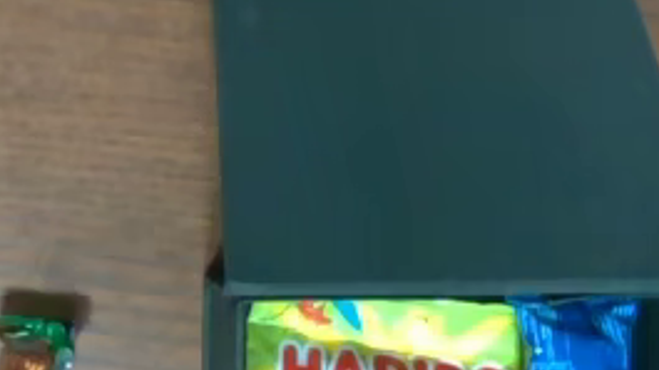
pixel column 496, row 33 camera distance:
35.8 centimeters
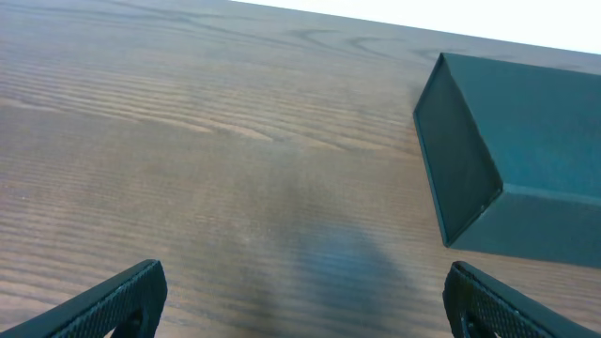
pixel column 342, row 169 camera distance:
30.0 centimeters
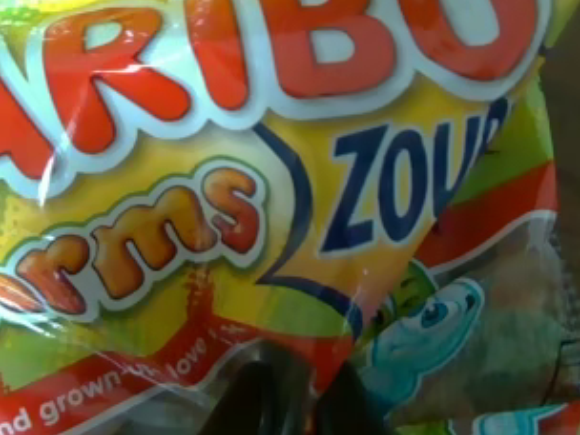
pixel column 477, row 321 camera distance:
10.2 centimeters
